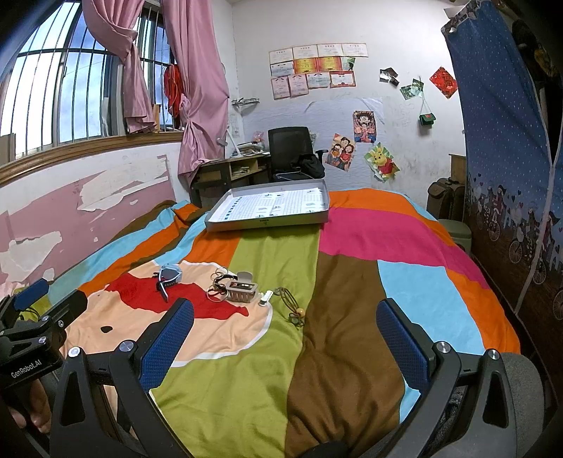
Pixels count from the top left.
Report the depth value at the surface at (227,285). approximately 0.40 meters
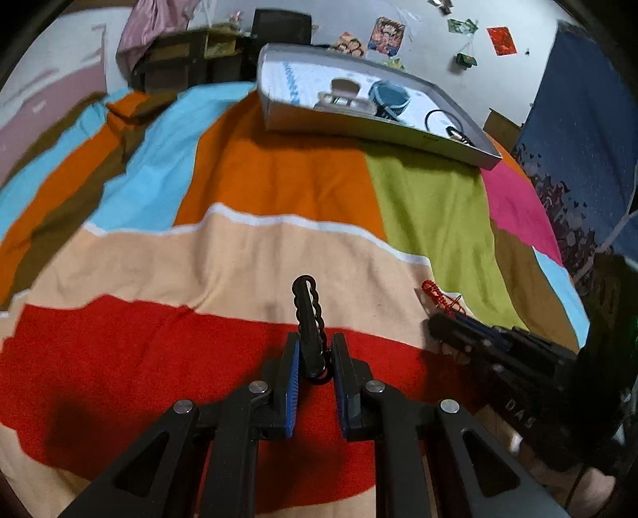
Report the depth value at the surface at (168,115). approximately 0.27 meters
